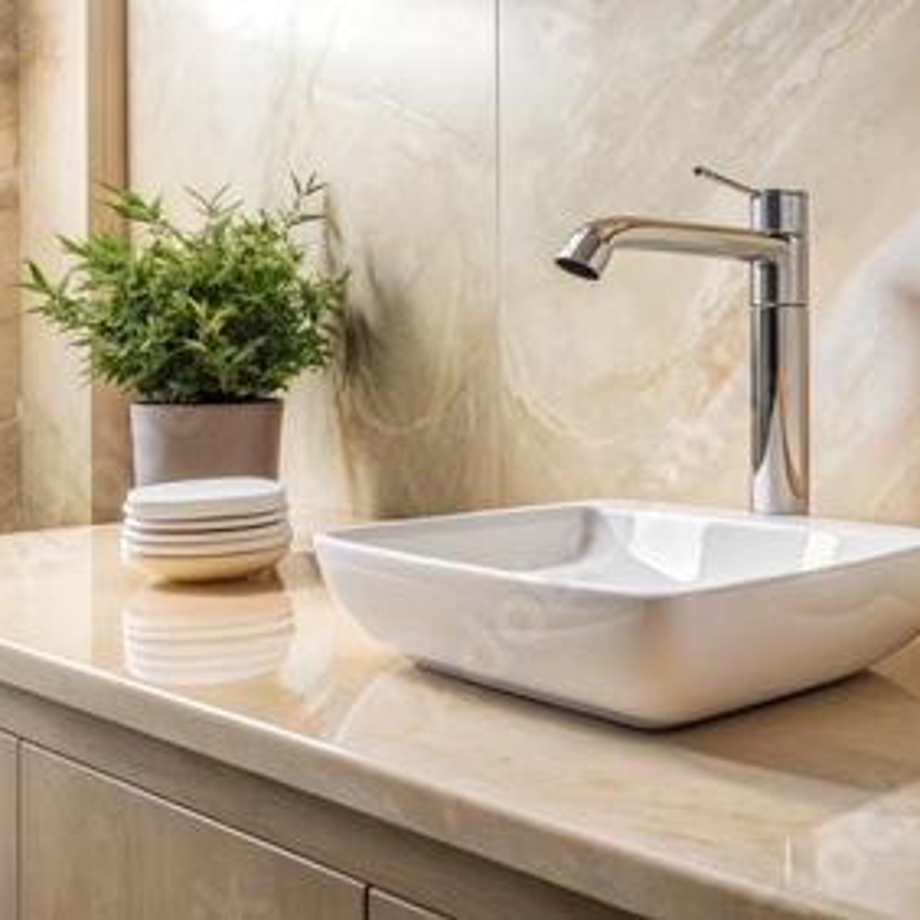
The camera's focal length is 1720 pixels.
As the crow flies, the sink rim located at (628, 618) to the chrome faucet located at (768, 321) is 15.5 inches.
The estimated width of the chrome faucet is 6.4 inches.
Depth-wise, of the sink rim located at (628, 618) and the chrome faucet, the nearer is the sink rim.
